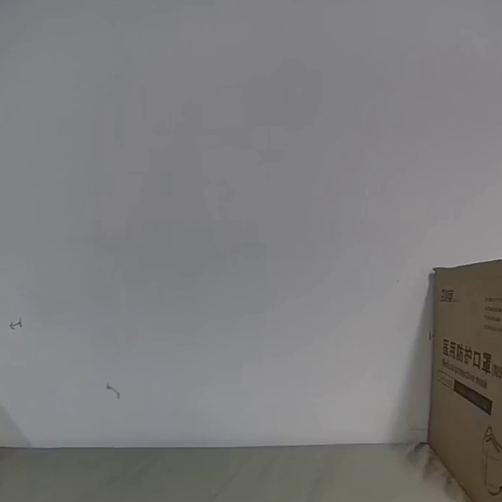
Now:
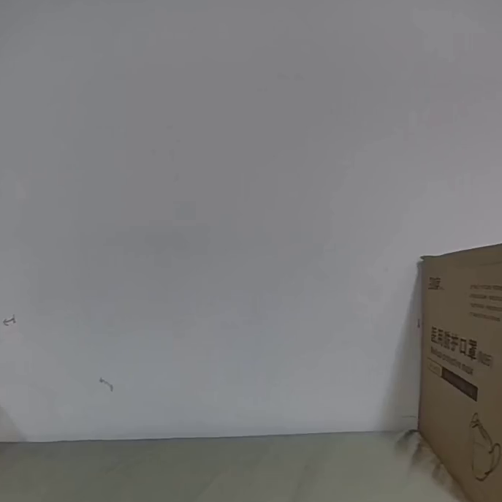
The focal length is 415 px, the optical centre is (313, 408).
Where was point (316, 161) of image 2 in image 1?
[330, 171]
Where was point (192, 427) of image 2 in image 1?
[200, 436]
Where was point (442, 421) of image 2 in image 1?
[454, 435]
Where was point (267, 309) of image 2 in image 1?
[278, 319]
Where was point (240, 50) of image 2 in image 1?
[255, 57]
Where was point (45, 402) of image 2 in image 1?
[51, 408]
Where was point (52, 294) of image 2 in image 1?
[61, 298]
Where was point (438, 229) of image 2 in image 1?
[450, 241]
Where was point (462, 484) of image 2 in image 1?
[474, 497]
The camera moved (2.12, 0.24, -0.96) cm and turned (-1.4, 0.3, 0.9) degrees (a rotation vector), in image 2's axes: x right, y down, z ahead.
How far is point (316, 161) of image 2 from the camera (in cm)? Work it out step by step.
Match in image 1: (330, 171)
Lens distortion: too large to triangulate
Depth by eye: about 99.5 cm
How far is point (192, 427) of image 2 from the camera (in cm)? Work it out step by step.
Match in image 1: (200, 436)
Lens distortion: small
Corrected for the turn = (200, 436) rotated by (1.4, -0.3, -0.9) degrees = (198, 428)
Parallax in x = 198 - 192 = 6 px, too small to triangulate
Depth by eye: about 118.6 cm
